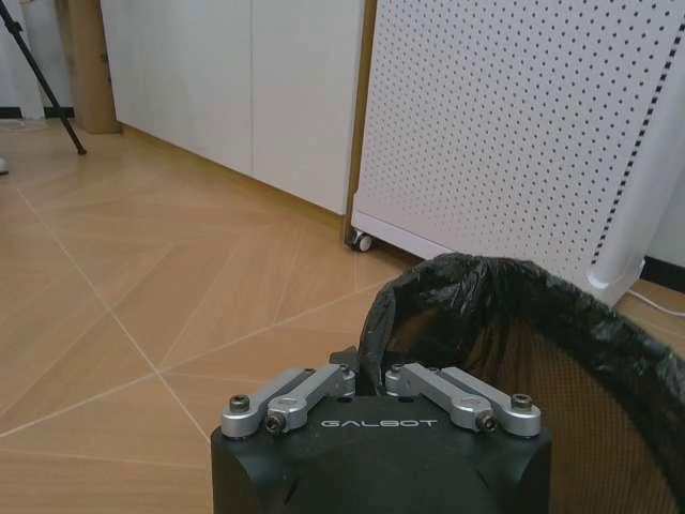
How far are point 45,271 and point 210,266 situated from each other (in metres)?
0.31

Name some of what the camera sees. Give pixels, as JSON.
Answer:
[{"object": "trash bin", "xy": [535, 311]}]

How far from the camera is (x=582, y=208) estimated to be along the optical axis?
636mm

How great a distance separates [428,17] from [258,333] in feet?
2.06

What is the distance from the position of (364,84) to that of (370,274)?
41.0 cm

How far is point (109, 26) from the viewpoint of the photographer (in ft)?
5.92

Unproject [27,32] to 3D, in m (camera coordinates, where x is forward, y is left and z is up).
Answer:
(2.200, 1.666, 1.209)

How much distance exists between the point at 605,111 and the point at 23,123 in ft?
8.51

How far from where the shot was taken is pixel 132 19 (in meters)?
1.61

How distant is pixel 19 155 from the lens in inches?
62.52

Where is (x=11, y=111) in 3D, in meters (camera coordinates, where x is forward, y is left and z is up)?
(2.270, 1.809, 0.820)

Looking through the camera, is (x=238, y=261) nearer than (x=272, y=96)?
Yes

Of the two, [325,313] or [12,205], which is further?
[12,205]

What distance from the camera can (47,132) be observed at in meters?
2.00

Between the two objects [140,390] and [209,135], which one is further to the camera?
[209,135]

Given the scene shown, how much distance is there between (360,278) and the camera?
90.0 cm

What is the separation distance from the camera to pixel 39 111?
2303 mm

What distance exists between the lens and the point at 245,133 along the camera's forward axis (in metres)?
1.24
